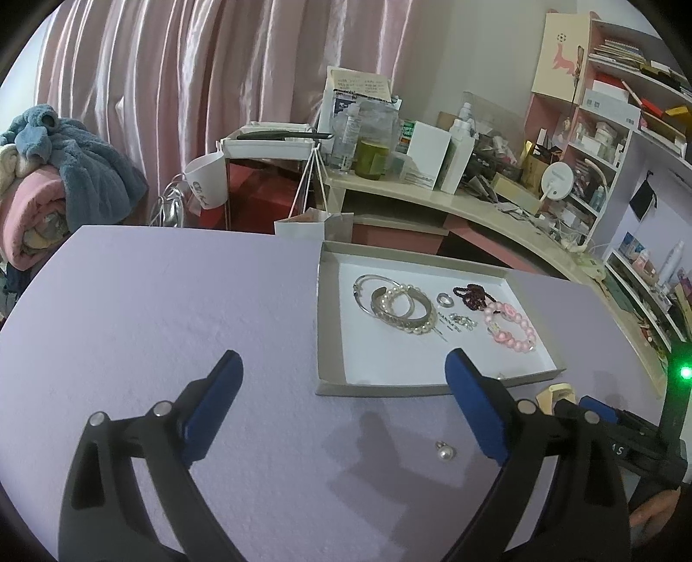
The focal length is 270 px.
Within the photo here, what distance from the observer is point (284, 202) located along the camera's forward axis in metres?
0.61

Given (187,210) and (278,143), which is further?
(187,210)

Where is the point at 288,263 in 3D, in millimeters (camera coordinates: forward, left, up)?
(324, 71, 25)

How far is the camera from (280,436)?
0.17 m

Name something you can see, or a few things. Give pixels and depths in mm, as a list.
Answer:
- watch (558, 394): 201 mm
- tray (329, 329): 253 mm

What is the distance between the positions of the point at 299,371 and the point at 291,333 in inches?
1.64

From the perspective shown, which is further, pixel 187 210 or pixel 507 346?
pixel 187 210

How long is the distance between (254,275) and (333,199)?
0.39 meters

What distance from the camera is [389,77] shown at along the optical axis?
70.5cm

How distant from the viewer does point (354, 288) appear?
11.84 inches

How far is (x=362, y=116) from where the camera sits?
23.36 inches

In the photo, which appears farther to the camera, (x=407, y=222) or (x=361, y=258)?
(x=407, y=222)

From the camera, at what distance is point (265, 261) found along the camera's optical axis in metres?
0.32

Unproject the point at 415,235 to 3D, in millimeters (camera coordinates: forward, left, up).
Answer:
(757, -207, 141)

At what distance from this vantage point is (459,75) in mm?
750

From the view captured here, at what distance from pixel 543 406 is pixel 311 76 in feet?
3.41

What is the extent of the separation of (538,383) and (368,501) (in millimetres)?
240

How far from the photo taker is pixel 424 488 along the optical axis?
0.15 m
